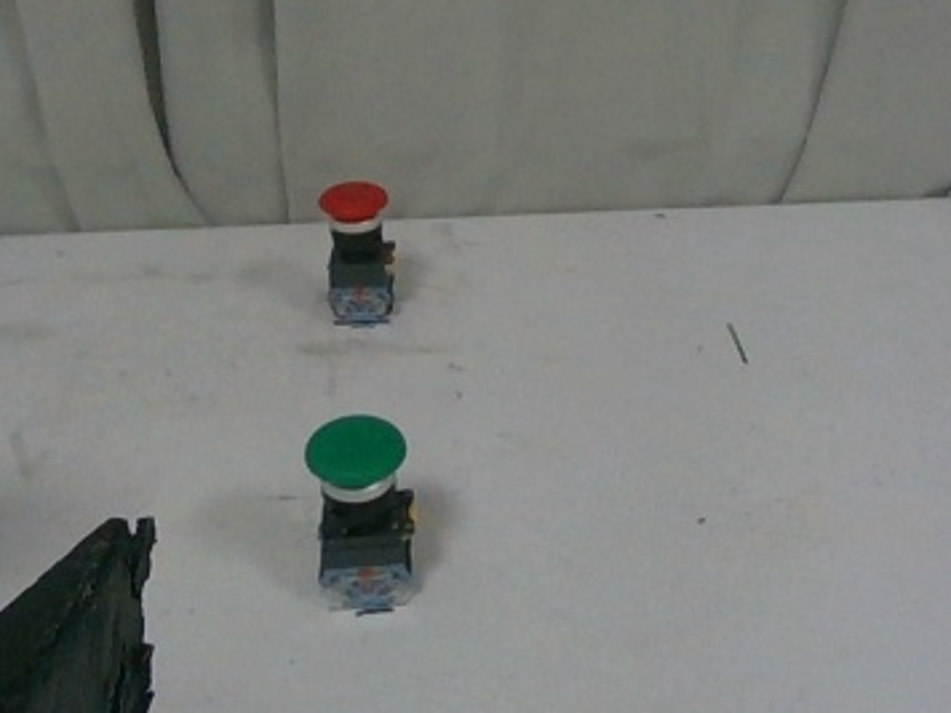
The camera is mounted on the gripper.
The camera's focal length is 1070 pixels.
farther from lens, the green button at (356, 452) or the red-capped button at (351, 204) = red-capped button
